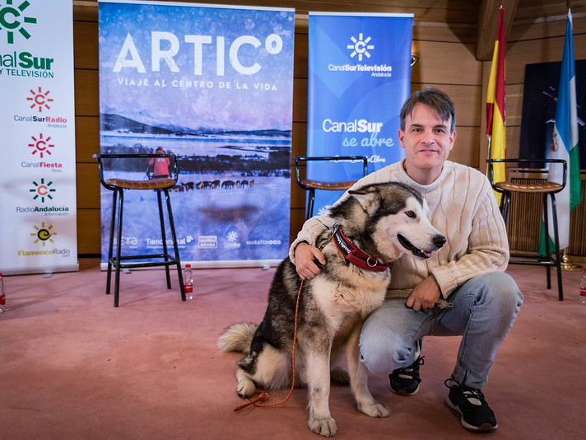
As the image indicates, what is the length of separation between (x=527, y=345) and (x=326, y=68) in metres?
2.82

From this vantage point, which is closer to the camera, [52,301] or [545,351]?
[545,351]

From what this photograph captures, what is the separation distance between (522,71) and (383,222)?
4.22 m

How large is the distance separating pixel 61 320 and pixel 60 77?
7.02 feet

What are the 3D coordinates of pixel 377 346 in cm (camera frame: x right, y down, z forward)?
(28, 42, 165)

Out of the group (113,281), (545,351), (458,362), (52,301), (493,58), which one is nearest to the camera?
(458,362)

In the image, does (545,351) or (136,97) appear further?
(136,97)

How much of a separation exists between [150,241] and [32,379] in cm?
219

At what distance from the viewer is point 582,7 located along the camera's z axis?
4.79 meters

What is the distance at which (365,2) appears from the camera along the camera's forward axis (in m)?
4.92

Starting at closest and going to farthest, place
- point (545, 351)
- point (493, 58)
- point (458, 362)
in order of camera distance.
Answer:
point (458, 362) → point (545, 351) → point (493, 58)

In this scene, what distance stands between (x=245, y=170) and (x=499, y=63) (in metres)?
2.56

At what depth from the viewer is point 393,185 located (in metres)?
1.68

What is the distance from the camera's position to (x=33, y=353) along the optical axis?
2329mm

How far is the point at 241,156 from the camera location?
4.33 meters

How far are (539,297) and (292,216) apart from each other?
7.60 ft

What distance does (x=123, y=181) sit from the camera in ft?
10.4

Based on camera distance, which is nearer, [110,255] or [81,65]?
[110,255]

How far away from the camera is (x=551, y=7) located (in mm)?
4899

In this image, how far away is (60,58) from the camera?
397 cm

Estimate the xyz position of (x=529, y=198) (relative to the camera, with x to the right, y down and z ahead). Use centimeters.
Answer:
(237, -21, 501)

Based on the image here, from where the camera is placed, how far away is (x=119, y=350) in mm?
2403

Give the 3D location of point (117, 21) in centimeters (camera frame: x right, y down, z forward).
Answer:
(-143, -161, 400)
